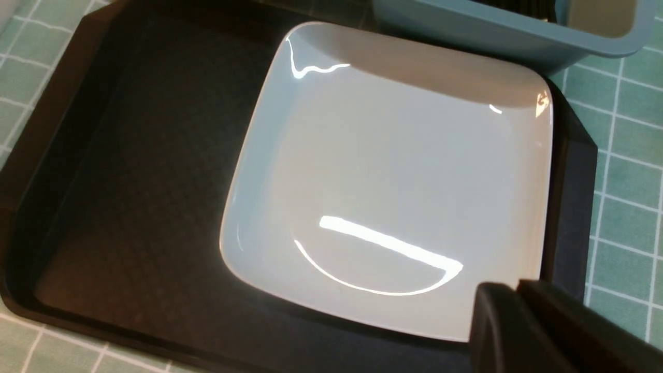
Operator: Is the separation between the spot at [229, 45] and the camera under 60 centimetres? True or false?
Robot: True
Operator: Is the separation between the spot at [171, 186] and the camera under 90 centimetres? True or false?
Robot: True
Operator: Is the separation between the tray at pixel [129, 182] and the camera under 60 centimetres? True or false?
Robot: True
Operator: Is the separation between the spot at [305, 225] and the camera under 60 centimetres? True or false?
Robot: True
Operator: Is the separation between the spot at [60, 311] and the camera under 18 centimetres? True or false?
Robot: False
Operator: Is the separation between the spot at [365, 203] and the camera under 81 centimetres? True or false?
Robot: True
